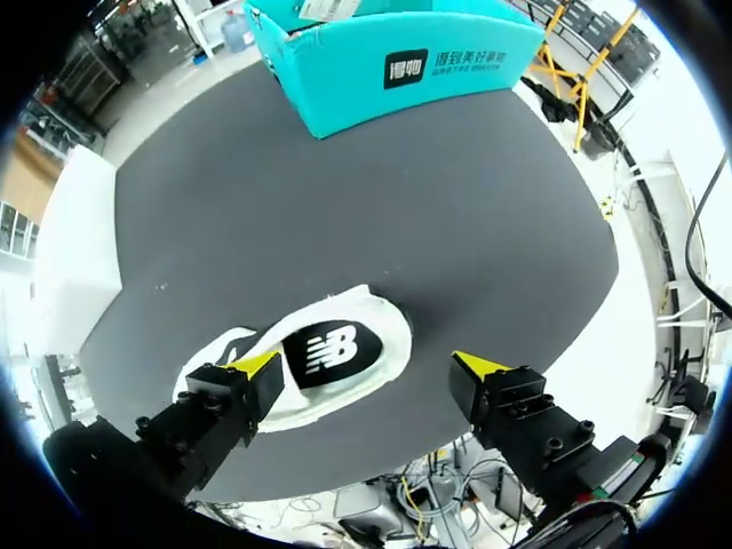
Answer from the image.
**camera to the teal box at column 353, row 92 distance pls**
Approximately 21.9cm.

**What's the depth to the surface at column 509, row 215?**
Approximately 26.5cm.

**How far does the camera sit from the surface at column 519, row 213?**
Approximately 26.6cm.

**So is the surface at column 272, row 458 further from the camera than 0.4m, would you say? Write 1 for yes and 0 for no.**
0

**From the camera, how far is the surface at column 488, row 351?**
Approximately 24.3cm.

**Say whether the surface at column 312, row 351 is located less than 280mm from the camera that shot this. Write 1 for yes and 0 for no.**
1

